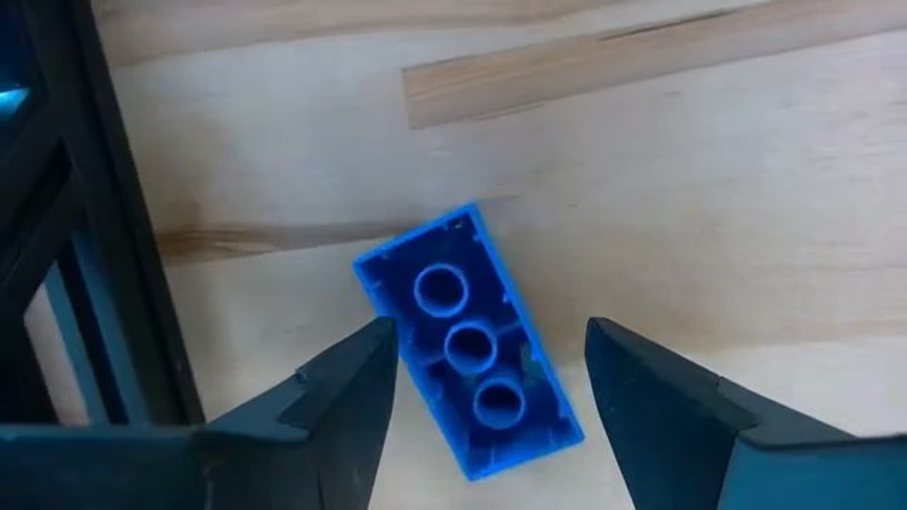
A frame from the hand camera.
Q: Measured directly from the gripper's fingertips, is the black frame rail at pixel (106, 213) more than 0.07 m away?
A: yes
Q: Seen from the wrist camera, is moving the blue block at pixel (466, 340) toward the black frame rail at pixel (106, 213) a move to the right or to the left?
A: left
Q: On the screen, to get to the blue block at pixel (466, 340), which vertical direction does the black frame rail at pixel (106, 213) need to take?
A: down
